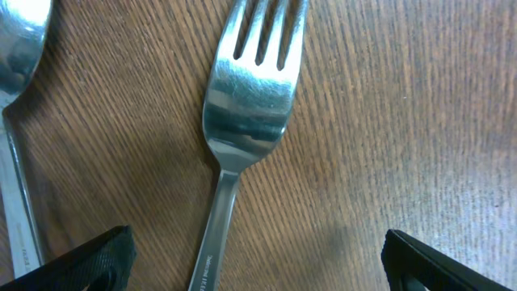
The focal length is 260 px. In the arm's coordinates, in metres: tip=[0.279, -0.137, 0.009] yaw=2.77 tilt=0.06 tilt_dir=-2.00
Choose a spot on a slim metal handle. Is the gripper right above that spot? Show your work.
Slim metal handle: pixel (227, 184)
Spot straight below the gripper: (255, 208)
Offset right in the image: about -0.011 m
Offset up in the image: about 0.015 m
Image right, in the arm's axes = (cos(yaw), sin(yaw)) = (cos(2.77), sin(2.77)) = (-0.932, 0.363)
Image up, in the arm's axes = (-sin(yaw), cos(yaw)) = (-0.363, -0.932)
Move = offset right * image right + offset up * image up = -0.011 * (-0.932, 0.363) + 0.015 * (-0.363, -0.932) = (0.005, -0.018) m
Goal = tip + move = (0.279, -0.137) + (0.005, -0.018) = (0.284, -0.155) m
Length of the move = sqrt(0.005^2 + (-0.018)^2) = 0.019 m
Lined up (within 0.02 m)? 0.019 < 0.02, so yes
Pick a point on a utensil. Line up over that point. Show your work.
Utensil: pixel (24, 13)
Spot straight below the gripper: (255, 208)
Offset right in the image: about -0.071 m
Offset up in the image: about 0.074 m
Image right, in the arm's axes = (cos(yaw), sin(yaw)) = (cos(2.77), sin(2.77)) = (-0.932, 0.363)
Image up, in the arm's axes = (-sin(yaw), cos(yaw)) = (-0.363, -0.932)
Move = offset right * image right + offset up * image up = -0.071 * (-0.932, 0.363) + 0.074 * (-0.363, -0.932) = (0.039, -0.095) m
Goal = tip + move = (0.279, -0.137) + (0.039, -0.095) = (0.318, -0.232) m
Length of the move = sqrt(0.039^2 + (-0.095)^2) = 0.103 m
Lined up before the move (within 0.02 m)? 0.103 >= 0.02, so no
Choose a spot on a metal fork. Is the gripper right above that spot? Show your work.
Metal fork: pixel (250, 91)
Spot straight below the gripper: (255, 208)
Offset right in the image: about -0.002 m
Offset up in the image: about 0.052 m
Image right, in the arm's axes = (cos(yaw), sin(yaw)) = (cos(2.77), sin(2.77)) = (-0.932, 0.363)
Image up, in the arm's axes = (-sin(yaw), cos(yaw)) = (-0.363, -0.932)
Move = offset right * image right + offset up * image up = -0.002 * (-0.932, 0.363) + 0.052 * (-0.363, -0.932) = (-0.017, -0.049) m
Goal = tip + move = (0.279, -0.137) + (-0.017, -0.049) = (0.262, -0.186) m
Length of the move = sqrt((-0.017)^2 + (-0.049)^2) = 0.052 m
Lined up (within 0.02 m)? 0.052 >= 0.02, so no
